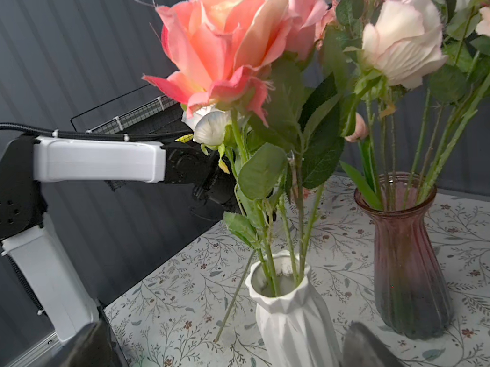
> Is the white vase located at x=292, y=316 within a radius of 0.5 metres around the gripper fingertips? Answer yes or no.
yes
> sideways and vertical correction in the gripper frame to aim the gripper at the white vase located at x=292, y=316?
right 0.070 metres / down 0.182 metres
